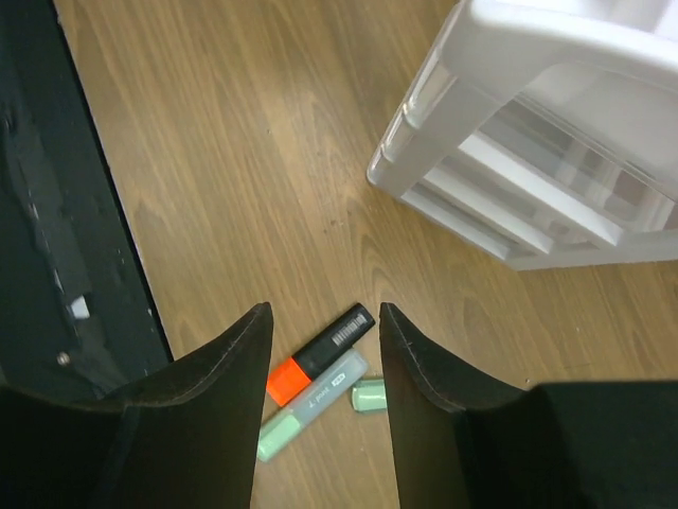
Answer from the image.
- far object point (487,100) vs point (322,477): point (322,477)
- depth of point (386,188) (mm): 361
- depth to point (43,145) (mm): 347
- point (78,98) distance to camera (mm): 353
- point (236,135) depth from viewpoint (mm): 364
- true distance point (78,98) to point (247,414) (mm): 362
